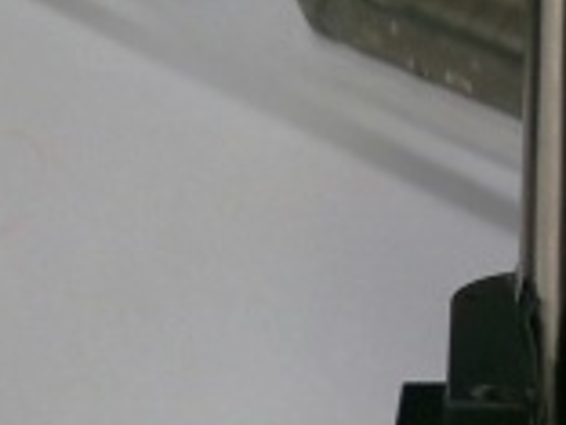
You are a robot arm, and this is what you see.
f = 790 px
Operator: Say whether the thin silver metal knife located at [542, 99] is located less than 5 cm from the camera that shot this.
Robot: no
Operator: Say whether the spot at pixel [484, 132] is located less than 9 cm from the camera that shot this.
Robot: no
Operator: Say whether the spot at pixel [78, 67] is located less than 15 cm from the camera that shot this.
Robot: no
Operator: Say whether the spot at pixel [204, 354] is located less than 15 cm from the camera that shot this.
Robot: no
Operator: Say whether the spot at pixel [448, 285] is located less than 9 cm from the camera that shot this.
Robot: no
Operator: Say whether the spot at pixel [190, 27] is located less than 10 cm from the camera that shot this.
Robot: no
